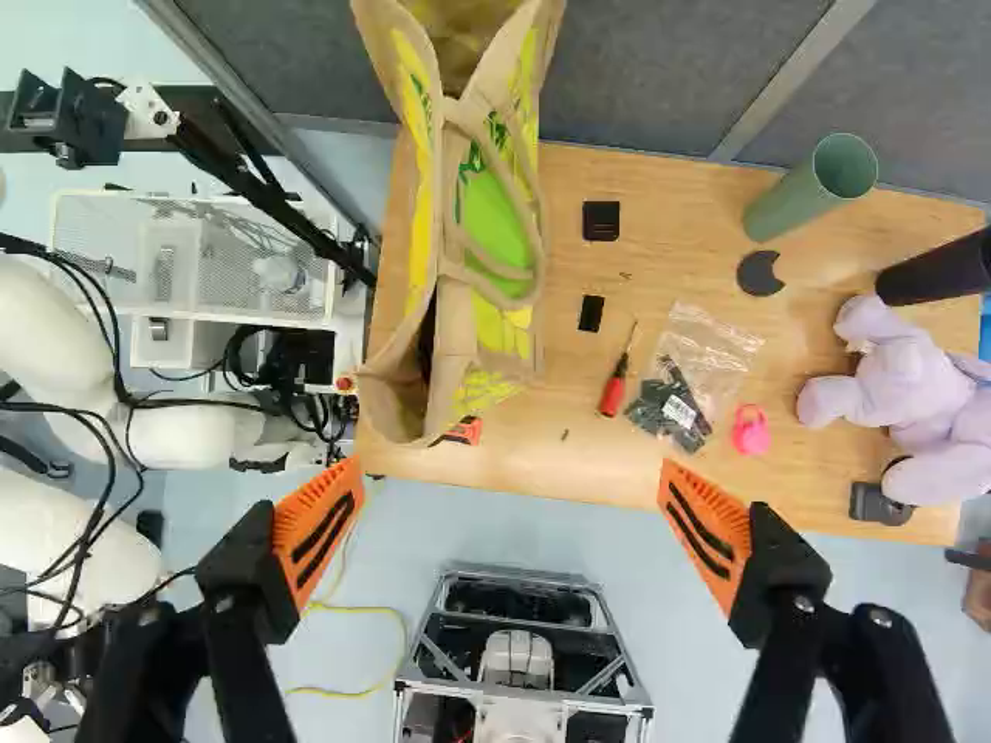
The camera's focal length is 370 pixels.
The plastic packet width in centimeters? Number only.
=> 15.2
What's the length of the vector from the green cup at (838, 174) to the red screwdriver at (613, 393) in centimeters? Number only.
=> 42.7
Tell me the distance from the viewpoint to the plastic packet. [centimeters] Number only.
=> 61.6
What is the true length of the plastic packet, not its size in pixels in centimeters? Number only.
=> 21.4
